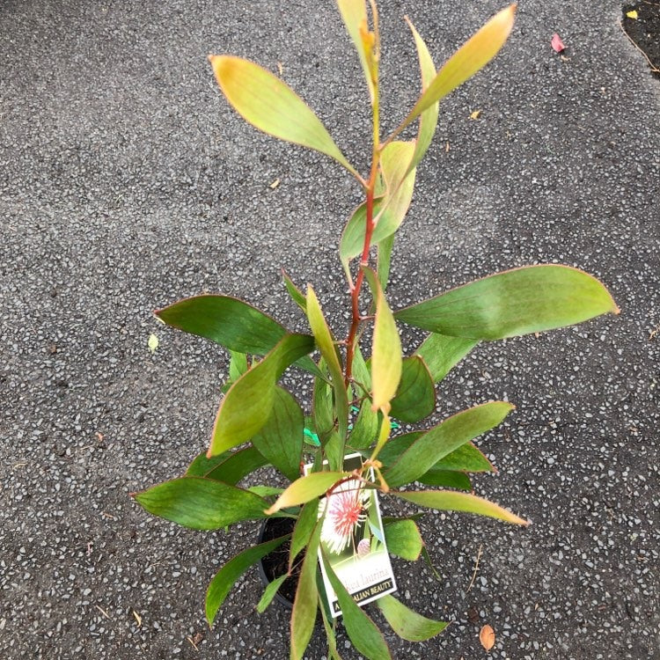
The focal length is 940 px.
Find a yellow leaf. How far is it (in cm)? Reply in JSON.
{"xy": [272, 105], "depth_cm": 47.1}
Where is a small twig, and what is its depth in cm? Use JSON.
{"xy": [475, 568], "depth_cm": 88.7}
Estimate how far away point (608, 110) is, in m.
1.209
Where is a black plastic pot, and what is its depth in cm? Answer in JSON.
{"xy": [278, 560], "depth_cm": 82.5}
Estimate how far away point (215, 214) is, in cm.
111.3
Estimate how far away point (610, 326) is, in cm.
103.2
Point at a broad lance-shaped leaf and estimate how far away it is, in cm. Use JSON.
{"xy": [512, 304], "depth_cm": 52.7}
